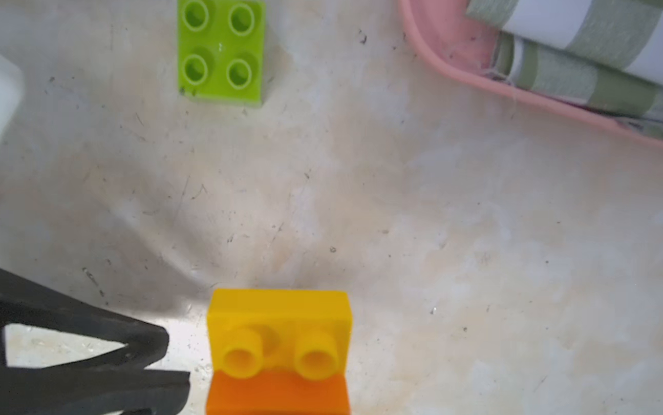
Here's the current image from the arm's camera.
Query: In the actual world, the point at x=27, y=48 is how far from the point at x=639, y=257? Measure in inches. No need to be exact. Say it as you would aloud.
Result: Twelve inches
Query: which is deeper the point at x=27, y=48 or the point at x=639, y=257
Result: The point at x=639, y=257
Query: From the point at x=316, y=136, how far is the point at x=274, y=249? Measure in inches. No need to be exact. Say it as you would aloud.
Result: Two inches
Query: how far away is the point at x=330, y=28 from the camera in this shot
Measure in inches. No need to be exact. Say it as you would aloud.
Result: Six inches
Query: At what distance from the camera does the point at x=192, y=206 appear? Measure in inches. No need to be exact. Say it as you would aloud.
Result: Six inches
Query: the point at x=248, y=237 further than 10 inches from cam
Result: No
